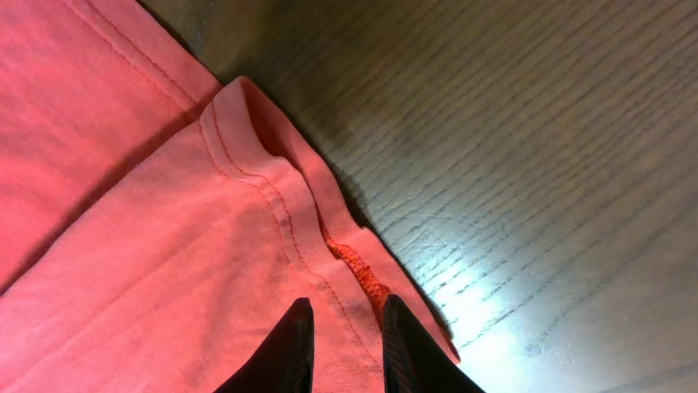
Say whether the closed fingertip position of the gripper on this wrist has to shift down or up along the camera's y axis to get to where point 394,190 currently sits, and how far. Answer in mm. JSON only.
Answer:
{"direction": "up", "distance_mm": 37}

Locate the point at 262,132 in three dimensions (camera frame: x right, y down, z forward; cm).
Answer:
(-3.1, -2.3, 13.1)

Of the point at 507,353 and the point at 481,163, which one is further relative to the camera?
the point at 507,353

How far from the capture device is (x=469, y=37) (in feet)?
0.394

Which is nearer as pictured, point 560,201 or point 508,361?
point 560,201

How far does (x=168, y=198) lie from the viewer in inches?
5.40

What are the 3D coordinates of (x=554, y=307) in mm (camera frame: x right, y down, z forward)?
(90, 49, 152)

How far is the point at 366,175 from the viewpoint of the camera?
5.46 inches

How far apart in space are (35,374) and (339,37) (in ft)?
0.753

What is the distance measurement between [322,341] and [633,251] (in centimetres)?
13.7

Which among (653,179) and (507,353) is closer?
(653,179)

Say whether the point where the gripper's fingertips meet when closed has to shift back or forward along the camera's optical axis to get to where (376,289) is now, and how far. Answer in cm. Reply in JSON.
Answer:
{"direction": "forward", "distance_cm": 5.9}

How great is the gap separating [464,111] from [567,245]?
7.0cm

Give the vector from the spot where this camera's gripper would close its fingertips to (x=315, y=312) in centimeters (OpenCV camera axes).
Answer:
(-1.3, 1.8, 6.5)

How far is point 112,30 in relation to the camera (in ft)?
0.413

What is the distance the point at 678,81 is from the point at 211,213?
0.177m

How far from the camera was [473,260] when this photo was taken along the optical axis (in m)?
0.148

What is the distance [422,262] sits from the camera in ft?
0.491

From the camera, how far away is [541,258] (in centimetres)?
14.5

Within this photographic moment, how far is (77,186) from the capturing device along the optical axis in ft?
0.483

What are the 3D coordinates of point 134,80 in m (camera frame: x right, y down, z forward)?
(-0.079, -0.043, 0.131)

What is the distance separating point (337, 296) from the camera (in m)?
0.157

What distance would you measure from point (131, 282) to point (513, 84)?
17.9 cm

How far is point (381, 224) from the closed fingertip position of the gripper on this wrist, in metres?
0.057

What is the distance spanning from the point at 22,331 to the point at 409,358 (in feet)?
0.673
